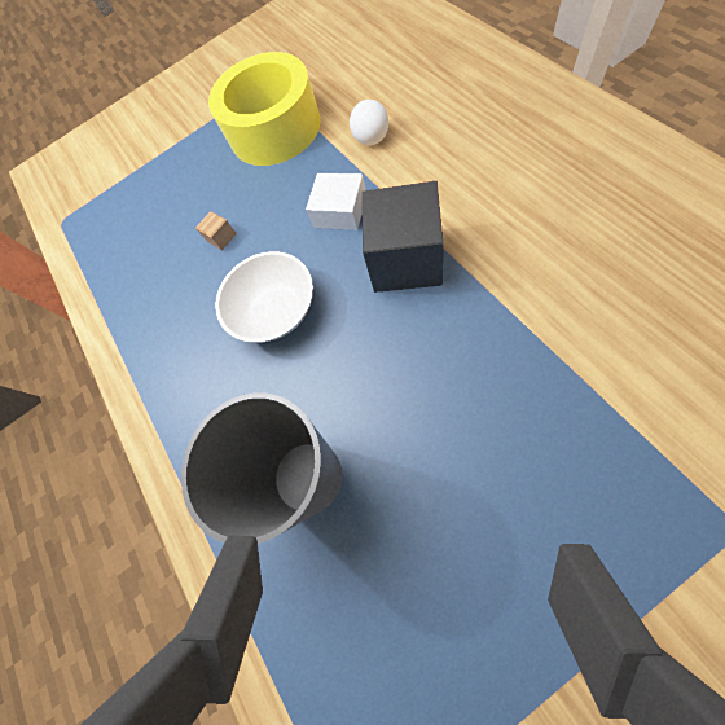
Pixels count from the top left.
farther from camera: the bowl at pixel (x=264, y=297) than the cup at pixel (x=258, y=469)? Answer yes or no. Yes
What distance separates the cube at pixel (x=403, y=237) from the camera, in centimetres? 28.8 cm or so.
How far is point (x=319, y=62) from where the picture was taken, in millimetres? It's 471 mm away.
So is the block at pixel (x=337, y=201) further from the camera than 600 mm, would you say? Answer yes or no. No
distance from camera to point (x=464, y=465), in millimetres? I'd say 282 mm.
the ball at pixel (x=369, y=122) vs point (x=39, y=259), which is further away Looks like point (x=39, y=259).
